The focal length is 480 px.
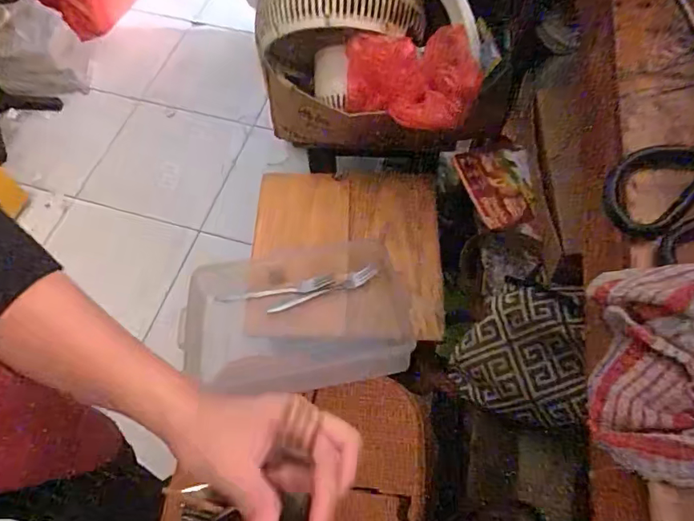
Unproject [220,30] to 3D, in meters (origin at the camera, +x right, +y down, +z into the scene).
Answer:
(-0.436, -0.795, 1.657)

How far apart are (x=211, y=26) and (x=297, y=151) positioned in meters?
0.601

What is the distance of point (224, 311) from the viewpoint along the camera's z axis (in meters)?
0.691

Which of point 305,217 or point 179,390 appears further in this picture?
point 305,217

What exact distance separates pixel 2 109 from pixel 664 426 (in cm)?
183.4

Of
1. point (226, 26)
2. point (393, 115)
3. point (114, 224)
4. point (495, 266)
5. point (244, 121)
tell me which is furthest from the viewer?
point (226, 26)

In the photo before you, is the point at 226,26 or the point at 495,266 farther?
the point at 226,26

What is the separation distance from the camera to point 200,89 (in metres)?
1.562

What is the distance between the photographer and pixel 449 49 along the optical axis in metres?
0.620

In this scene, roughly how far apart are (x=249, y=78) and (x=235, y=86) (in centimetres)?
5.4

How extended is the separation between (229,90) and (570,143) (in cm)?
111.5

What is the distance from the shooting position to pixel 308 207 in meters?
0.727

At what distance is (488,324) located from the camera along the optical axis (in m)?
0.620

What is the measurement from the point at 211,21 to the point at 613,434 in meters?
1.838

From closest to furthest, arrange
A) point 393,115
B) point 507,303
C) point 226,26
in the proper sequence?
point 507,303 → point 393,115 → point 226,26

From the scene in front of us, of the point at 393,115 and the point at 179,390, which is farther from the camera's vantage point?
the point at 393,115

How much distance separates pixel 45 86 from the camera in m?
1.486

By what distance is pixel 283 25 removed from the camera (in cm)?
62.6

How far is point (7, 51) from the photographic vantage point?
1.411 meters

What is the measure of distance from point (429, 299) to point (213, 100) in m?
1.167

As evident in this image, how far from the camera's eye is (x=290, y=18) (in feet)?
2.004

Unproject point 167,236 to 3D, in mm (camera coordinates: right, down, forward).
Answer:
(-515, -68, 1375)

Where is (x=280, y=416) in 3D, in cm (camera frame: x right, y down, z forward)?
(-3.8, 9.0, 27.6)
